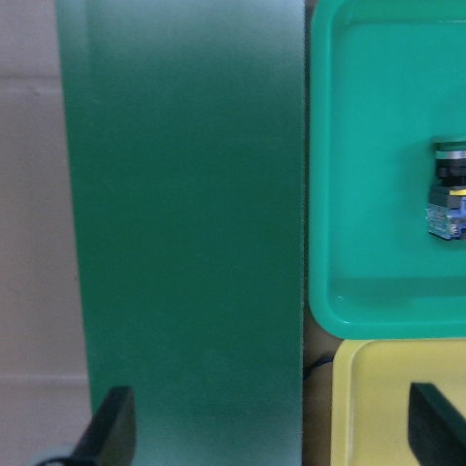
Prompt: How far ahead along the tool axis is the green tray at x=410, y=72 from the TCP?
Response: about 8 inches

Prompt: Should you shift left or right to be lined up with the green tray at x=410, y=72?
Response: right

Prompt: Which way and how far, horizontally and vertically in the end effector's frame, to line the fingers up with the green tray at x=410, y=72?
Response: 5 inches to the right, then 6 inches up

